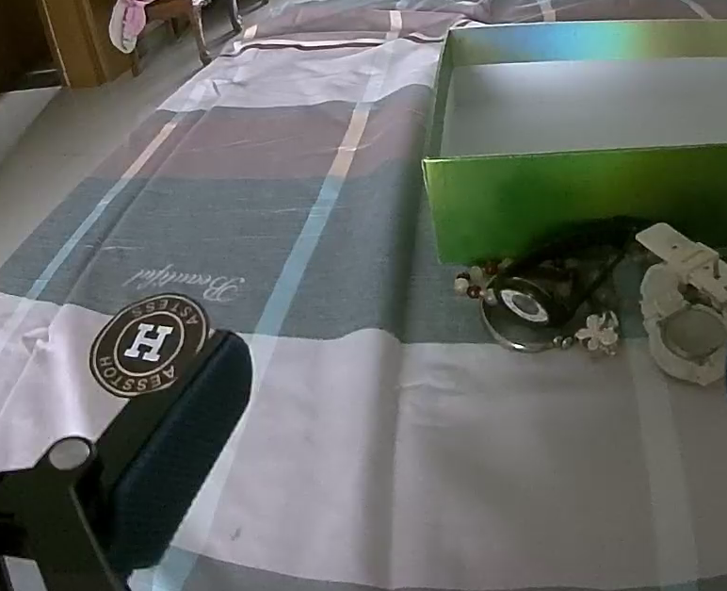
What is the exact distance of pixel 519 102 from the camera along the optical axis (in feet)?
1.377

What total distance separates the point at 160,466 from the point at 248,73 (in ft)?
1.981

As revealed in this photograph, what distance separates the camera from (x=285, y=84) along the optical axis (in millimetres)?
578

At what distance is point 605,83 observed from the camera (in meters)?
0.407

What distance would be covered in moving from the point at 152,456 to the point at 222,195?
37.8 centimetres

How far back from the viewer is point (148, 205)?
1.479 feet

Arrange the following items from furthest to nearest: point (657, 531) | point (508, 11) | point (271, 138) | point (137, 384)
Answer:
point (508, 11)
point (271, 138)
point (137, 384)
point (657, 531)

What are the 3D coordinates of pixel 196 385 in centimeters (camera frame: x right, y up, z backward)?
(-2.9, -1.6, -9.8)

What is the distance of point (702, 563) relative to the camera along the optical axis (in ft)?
0.608

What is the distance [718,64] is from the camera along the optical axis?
386mm

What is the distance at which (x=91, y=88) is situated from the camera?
117.94 inches

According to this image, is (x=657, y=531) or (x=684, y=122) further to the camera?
(x=684, y=122)

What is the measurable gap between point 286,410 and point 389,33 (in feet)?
1.650

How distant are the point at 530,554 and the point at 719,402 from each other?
114 mm

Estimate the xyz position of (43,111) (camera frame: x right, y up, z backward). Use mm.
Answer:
(-1915, 920, -2896)

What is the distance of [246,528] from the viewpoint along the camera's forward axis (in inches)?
9.61

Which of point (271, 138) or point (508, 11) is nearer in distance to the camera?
point (271, 138)

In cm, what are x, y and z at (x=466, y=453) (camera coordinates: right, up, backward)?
(4.3, -7.2, -25.1)

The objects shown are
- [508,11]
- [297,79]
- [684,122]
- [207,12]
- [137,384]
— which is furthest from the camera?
[207,12]

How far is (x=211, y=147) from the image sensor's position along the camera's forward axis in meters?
0.502

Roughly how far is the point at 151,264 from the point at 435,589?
28.7cm

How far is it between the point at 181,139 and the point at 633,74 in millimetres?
414
